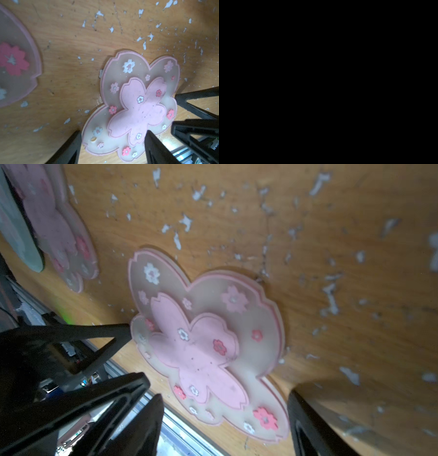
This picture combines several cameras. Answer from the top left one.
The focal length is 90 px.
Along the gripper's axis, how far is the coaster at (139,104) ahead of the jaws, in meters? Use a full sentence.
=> The approach depth from the fingertips to the coaster at (139,104) is about 0.033 m.
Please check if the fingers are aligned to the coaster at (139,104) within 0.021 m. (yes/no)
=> no
